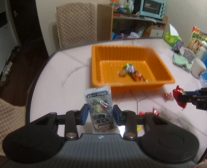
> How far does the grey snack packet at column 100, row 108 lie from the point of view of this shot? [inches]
5.8 in
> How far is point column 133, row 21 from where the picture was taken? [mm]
1279 mm
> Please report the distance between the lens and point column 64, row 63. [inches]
16.3 in
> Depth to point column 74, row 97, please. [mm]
309 mm
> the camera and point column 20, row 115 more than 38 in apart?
No
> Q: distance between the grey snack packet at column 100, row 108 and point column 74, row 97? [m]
0.185 m
